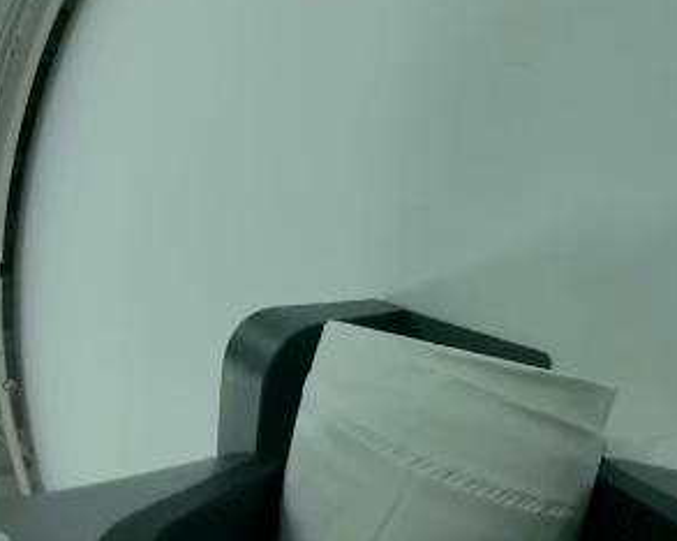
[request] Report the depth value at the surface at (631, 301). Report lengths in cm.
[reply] 11.1 cm
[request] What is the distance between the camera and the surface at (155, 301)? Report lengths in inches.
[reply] 13.0 in
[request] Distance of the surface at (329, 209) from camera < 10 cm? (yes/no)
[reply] no
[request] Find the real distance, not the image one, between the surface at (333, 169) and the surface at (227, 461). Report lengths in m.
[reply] 0.167 m
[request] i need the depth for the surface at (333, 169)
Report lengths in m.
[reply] 0.205 m
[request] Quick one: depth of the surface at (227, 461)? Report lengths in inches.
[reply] 2.9 in
